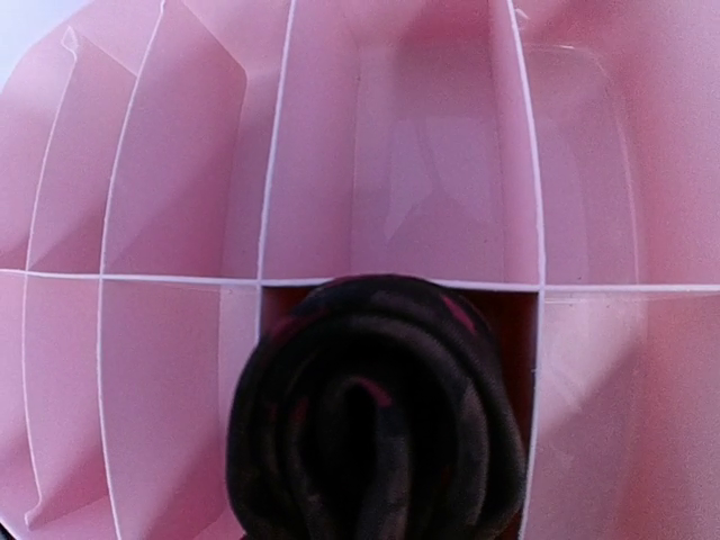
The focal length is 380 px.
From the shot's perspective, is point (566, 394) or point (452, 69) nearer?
point (566, 394)

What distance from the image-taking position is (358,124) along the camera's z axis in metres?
0.154

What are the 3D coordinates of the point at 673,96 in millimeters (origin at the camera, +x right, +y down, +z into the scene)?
(123, -68, 107)

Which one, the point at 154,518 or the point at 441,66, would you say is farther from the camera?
the point at 441,66

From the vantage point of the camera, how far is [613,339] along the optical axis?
0.120 metres

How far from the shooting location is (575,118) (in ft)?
0.426

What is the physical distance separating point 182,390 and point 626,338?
0.169 metres

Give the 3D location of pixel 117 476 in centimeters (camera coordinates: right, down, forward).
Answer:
(-8.4, 7.1, 9.7)

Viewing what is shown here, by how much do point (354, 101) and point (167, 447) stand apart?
0.158 meters

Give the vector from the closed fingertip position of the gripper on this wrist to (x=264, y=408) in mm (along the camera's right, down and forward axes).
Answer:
(-22, -26, -20)

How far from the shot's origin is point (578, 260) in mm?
125

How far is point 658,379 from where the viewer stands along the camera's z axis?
0.367 ft

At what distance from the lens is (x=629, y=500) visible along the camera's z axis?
108 mm

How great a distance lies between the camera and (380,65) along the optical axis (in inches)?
6.07

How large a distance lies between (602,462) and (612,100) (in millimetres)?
146

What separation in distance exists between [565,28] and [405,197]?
10.3 centimetres

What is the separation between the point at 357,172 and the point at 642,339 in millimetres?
131

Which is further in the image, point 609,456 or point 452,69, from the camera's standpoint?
point 452,69

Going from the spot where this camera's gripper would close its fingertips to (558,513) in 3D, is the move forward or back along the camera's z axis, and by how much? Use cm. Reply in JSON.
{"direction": "forward", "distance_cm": 2.4}

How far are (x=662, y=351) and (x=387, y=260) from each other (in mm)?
114

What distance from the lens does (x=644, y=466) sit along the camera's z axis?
0.357ft

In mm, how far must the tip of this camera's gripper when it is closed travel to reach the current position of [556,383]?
76

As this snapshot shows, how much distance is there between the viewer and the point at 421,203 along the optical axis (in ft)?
0.466

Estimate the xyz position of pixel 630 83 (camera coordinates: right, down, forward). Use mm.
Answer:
(114, -79, 123)

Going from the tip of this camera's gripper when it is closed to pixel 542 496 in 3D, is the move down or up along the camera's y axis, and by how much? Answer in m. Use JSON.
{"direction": "down", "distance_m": 0.034}
